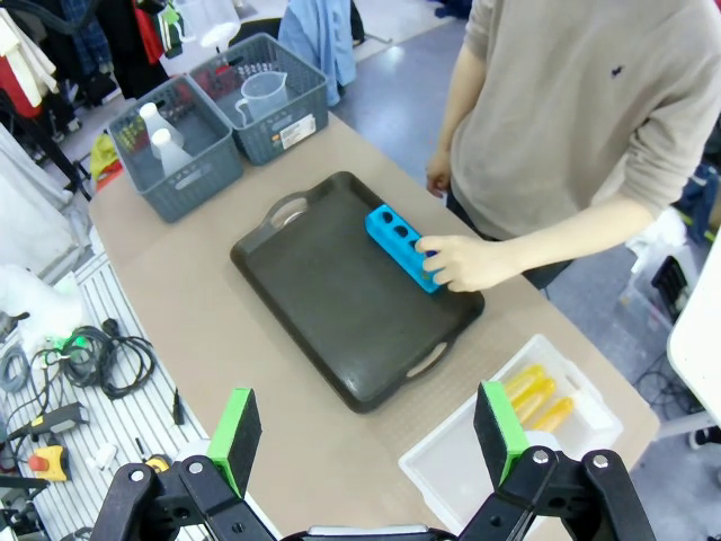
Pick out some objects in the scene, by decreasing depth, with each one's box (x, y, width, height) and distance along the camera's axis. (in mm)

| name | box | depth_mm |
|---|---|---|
| light blue cloth | [279, 0, 77, 106] | 1635 |
| black cable | [634, 352, 69, 67] | 1390 |
| gray plastic basket | [190, 34, 138, 132] | 902 |
| clear measuring cup | [235, 71, 53, 54] | 850 |
| black cable | [59, 319, 98, 81] | 806 |
| white plastic bottle | [140, 103, 45, 56] | 769 |
| gray plastic basket | [109, 77, 134, 145] | 756 |
| white plastic bottle | [151, 128, 42, 48] | 756 |
| yellow plastic object | [145, 454, 26, 19] | 680 |
| dark brown serving tray | [231, 172, 253, 241] | 675 |
| yellow plastic object | [34, 445, 34, 36] | 671 |
| yellow plastic object | [504, 364, 42, 38] | 599 |
| white plastic tray | [399, 335, 224, 199] | 581 |
| yellow plastic object | [511, 378, 44, 46] | 581 |
| yellow plastic object | [532, 398, 41, 35] | 576 |

